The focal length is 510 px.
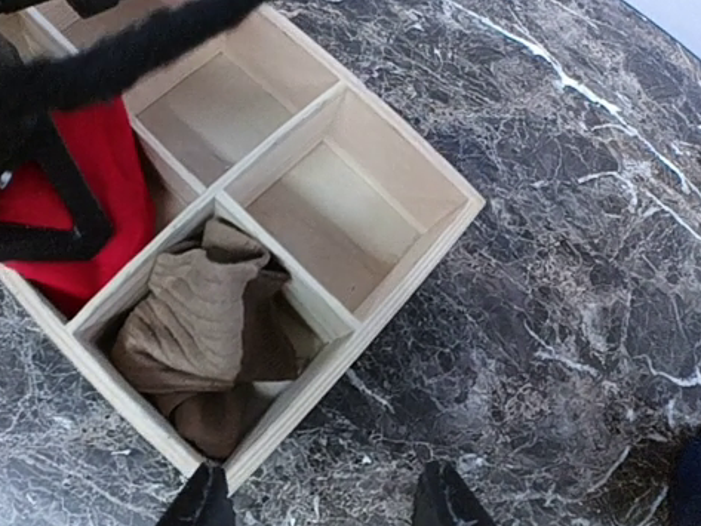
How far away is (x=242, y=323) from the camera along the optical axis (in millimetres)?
173

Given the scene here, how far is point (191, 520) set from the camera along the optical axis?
0.200 ft

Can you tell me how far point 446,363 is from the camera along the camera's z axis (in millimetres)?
247

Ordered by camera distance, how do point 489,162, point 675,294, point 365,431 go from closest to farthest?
point 365,431 → point 489,162 → point 675,294

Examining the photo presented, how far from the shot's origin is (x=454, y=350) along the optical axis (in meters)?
0.25

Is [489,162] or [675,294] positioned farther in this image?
[675,294]

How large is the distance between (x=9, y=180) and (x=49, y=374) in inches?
3.91

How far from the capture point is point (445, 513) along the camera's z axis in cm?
6.8

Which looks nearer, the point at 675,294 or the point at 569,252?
the point at 569,252

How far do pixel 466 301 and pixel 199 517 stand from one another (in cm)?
21.2

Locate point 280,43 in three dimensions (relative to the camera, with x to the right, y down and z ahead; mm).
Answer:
(-30, -99, 214)

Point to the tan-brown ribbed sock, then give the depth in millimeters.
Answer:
[193,331], 165 millimeters

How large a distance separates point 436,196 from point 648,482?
0.762ft

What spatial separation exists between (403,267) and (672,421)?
9.07 inches

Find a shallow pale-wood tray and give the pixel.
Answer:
(320,206)

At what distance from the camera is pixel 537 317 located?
268 mm

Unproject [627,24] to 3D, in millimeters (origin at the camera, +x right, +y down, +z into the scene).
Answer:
(248, -212, 373)

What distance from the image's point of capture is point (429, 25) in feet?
0.98

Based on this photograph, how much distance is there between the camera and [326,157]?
24.6 centimetres
